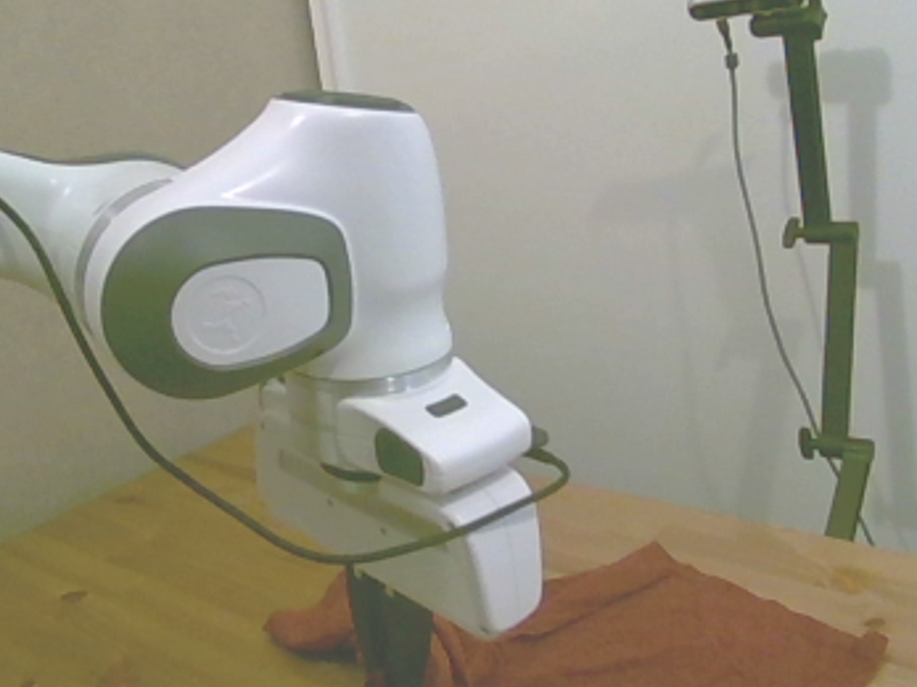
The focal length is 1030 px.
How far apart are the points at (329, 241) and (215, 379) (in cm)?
7.7
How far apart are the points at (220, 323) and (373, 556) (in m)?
0.181
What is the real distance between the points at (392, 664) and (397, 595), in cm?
5.0
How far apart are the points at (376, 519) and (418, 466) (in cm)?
7.7
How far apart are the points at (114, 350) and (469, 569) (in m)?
0.193
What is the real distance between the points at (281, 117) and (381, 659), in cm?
31.3
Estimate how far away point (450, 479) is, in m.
0.469
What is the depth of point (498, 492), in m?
0.488
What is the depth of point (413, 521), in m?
0.520
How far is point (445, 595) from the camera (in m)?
0.511
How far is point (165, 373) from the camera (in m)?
0.438
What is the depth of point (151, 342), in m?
0.429
